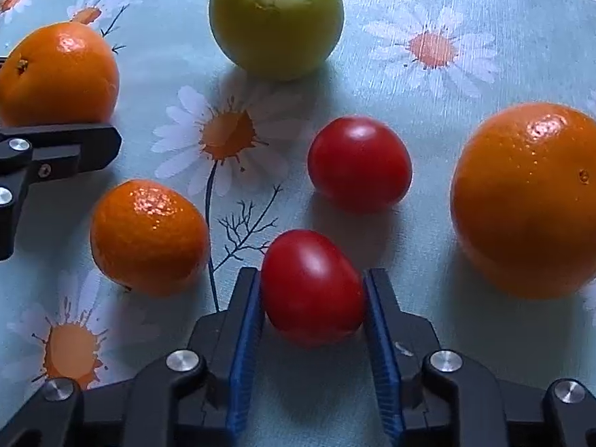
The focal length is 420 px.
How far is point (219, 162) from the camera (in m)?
0.154
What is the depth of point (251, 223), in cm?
14.2
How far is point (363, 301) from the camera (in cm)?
11.2
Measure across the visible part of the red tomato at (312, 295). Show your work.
Physical size ~ 3.4 cm
Edge pixels: (300, 229), (322, 344)
Size in pixels = sqrt((322 - 300)**2 + (344 - 229)**2) = 117 px
